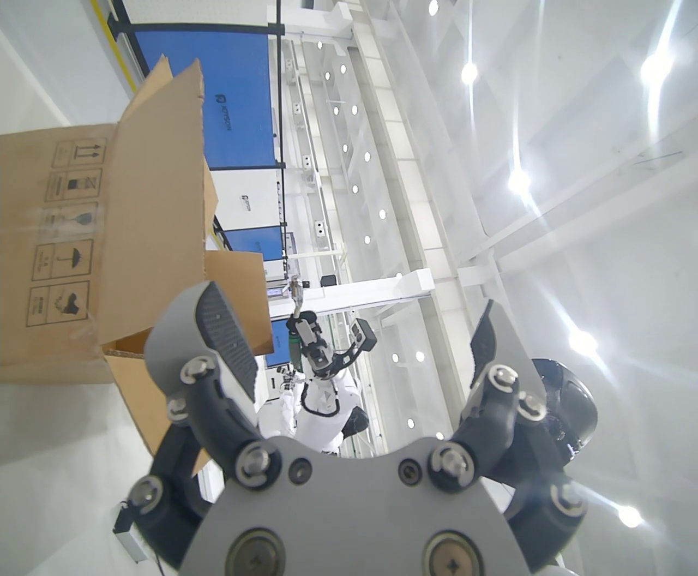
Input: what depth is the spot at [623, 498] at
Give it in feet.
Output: 9.9
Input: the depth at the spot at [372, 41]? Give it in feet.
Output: 18.7
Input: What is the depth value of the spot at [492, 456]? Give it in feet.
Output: 0.2
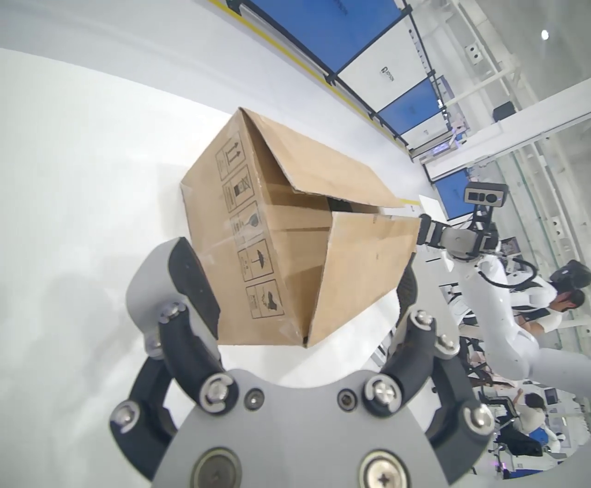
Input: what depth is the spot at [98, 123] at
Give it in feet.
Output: 0.9
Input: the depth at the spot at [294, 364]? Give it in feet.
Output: 1.2
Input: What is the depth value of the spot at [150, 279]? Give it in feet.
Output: 0.3
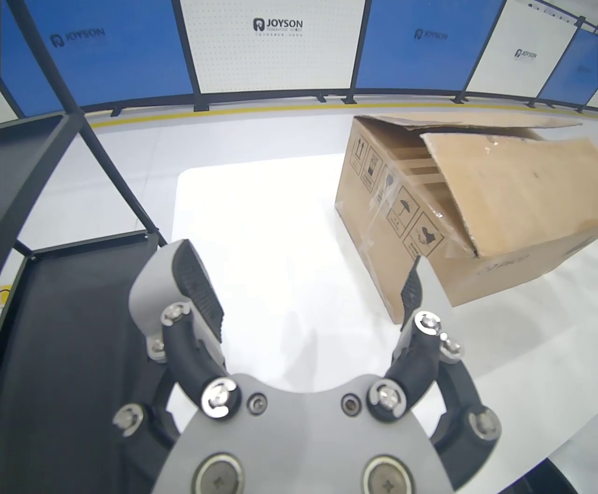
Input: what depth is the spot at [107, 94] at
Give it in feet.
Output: 5.4
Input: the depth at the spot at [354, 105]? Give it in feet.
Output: 7.4
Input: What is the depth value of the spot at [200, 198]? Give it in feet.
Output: 1.3
